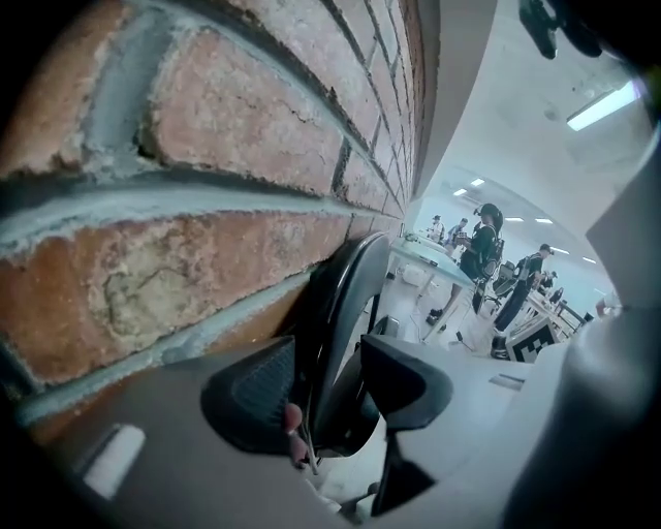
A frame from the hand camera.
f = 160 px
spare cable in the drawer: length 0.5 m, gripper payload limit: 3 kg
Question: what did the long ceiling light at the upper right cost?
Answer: I can't tell its price from a photo.

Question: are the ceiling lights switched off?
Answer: No, they're on.

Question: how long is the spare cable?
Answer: 0.5 m

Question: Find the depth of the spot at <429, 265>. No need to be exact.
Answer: The z-distance from the camera to the spot at <429, 265> is 46 inches.

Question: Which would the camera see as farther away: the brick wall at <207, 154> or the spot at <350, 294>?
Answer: Given the brick wall at <207, 154> and the spot at <350, 294>, the farther one from the lens is the spot at <350, 294>.

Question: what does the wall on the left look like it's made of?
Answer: Brick and mortar

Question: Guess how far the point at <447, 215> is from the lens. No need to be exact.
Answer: The range from the camera to the point at <447, 215> is 144 inches.

